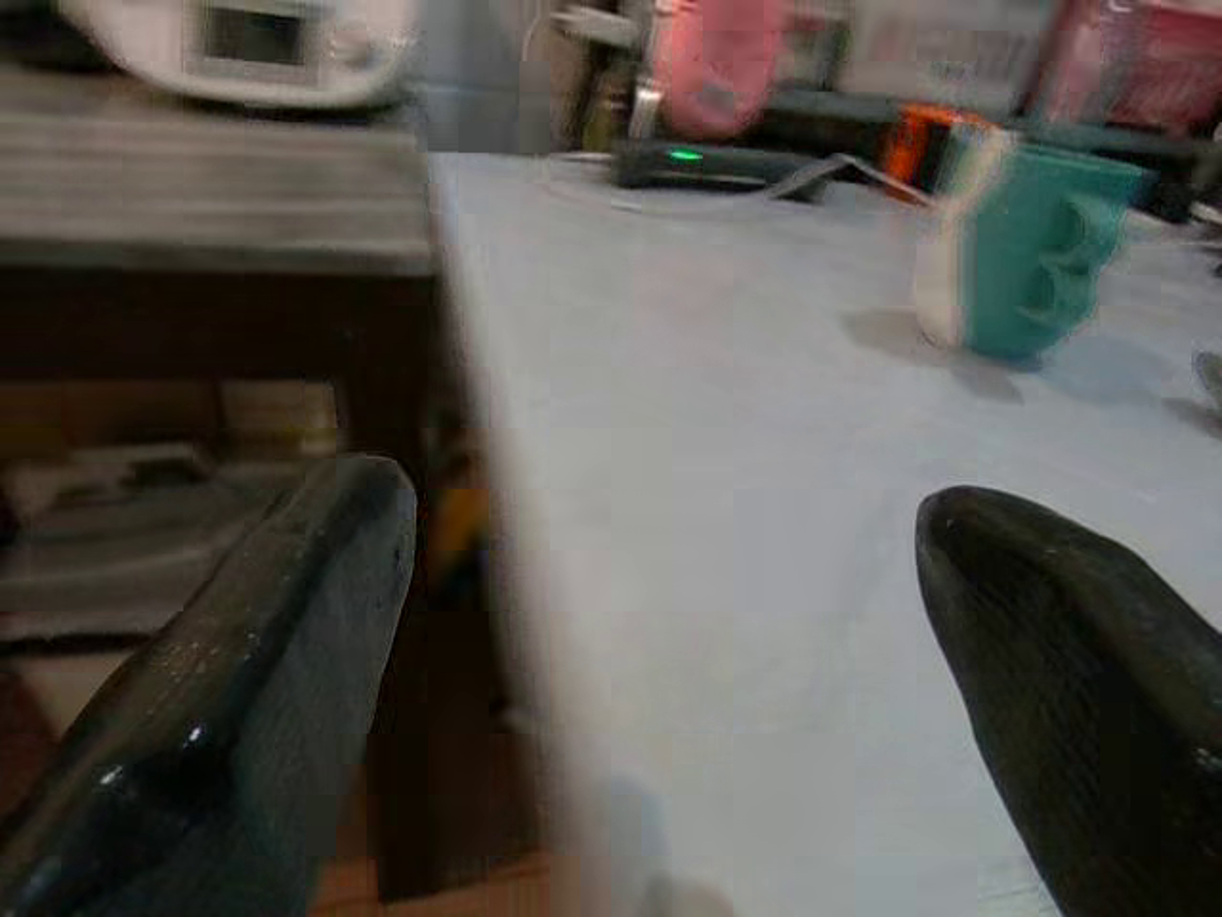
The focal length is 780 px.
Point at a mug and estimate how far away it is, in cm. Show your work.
Position in the image: (1020, 247)
Edges: (936, 226), (1098, 272)
Span in the image = sqrt((1098 - 936)^2 + (272 - 226)^2) = 168 px
Actual span: about 7.5 cm
Distance from the camera = focal length * actual span / span in the image = 780 * 7.5 / 168 = 34.8 cm
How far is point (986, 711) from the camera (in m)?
0.082
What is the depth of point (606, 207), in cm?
54.2
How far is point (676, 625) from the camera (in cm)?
19.0
